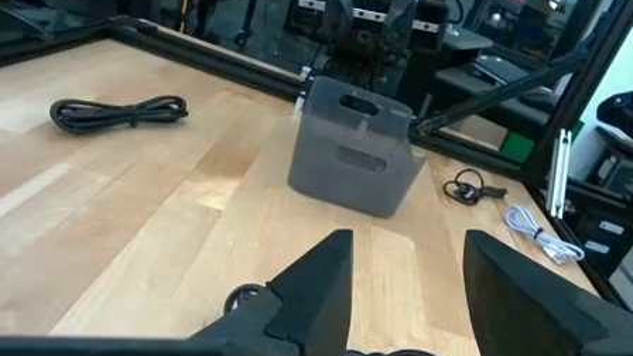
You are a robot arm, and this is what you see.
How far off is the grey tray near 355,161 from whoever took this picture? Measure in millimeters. 461 mm.
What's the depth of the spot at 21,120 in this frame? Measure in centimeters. 43.6 cm.
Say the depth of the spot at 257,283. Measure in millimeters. 345 mm.
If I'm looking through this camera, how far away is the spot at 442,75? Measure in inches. 41.2 in.
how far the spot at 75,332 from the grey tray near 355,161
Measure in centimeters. 27.9 cm.
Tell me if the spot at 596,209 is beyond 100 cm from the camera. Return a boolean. False
